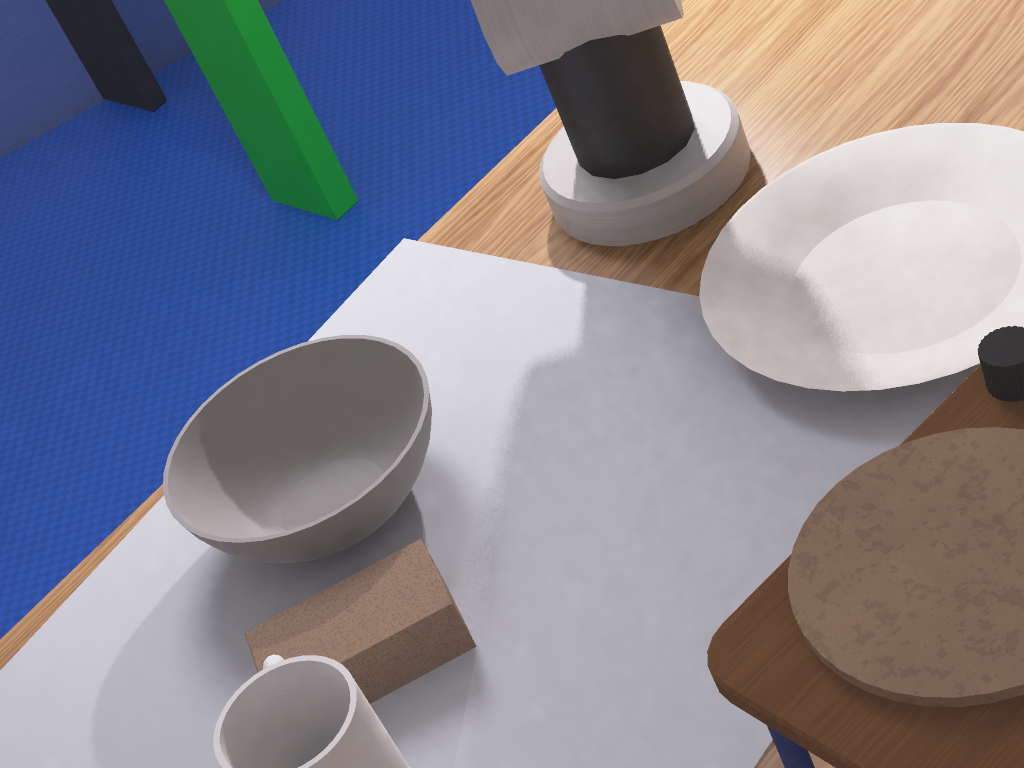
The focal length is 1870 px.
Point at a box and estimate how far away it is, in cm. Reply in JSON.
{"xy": [373, 624], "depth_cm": 93.9}
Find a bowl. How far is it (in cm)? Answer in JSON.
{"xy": [303, 450], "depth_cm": 110.4}
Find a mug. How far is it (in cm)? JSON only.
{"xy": [302, 720], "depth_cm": 86.9}
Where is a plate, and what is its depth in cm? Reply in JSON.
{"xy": [875, 260], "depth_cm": 105.9}
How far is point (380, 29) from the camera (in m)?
3.293
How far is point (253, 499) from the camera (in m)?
1.085
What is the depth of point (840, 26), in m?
1.257
